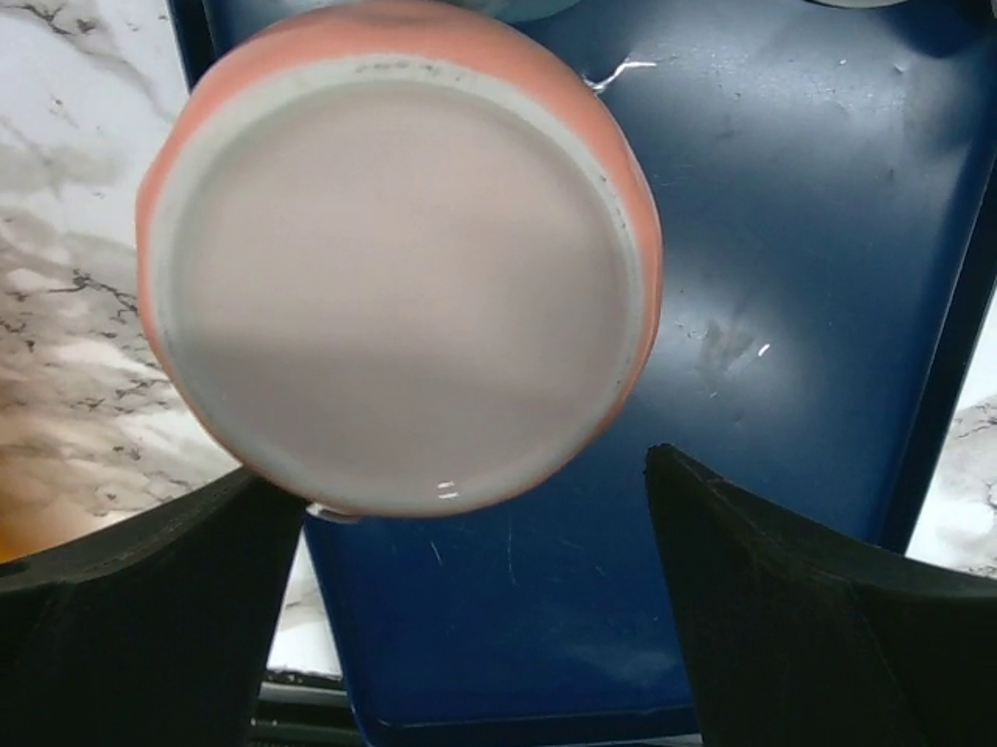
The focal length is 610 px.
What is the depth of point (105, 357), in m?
0.184
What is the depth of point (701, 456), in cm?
21.6
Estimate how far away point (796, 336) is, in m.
0.196
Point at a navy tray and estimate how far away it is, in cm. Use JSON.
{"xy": [815, 143], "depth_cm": 16.8}
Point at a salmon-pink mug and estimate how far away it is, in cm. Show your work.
Location: (399, 229)
Opposite edges: (139, 258), (661, 258)
Apparent size = 661 - 139 = 522 px
Physical size ≈ 7.3 cm
Depth = focal length * physical size / apparent size = 610 * 7.3 / 522 = 8.5 cm
